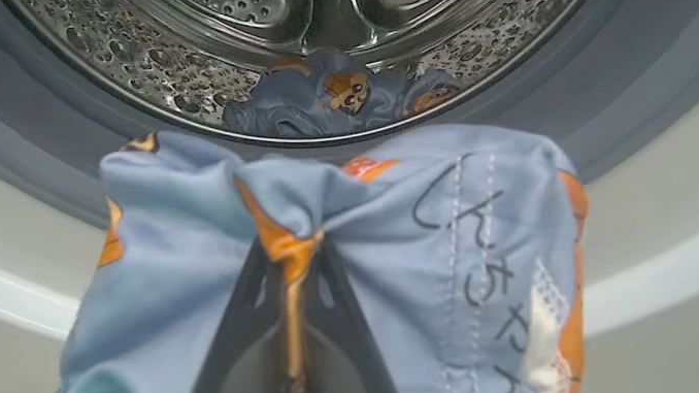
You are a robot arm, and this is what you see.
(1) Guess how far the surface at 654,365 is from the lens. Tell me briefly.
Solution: Looking through the camera, the surface at 654,365 is about 32.0 cm away.
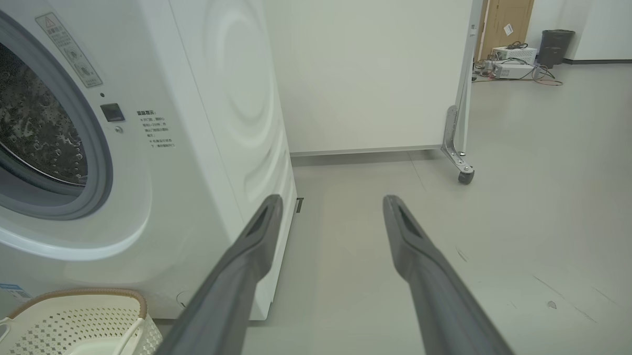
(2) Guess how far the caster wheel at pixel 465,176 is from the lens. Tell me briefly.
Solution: Looking through the camera, the caster wheel at pixel 465,176 is about 92.1 cm away.
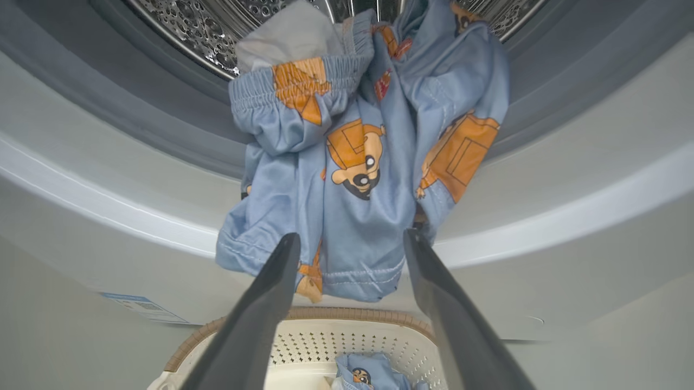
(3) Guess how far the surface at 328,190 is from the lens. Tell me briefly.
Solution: Looking through the camera, the surface at 328,190 is about 15.6 cm away.
